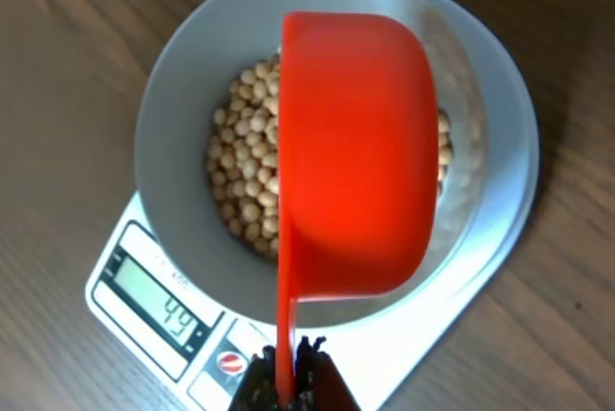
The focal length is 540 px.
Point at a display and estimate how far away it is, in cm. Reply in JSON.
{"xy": [139, 284], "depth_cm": 27.4}
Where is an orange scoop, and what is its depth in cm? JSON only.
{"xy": [358, 103], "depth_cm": 8.9}
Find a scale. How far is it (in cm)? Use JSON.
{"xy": [187, 337], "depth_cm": 26.4}
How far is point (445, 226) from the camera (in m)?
0.171
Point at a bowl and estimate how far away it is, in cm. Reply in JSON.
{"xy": [223, 40], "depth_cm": 19.7}
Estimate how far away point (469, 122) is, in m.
0.162
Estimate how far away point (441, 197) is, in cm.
19.5
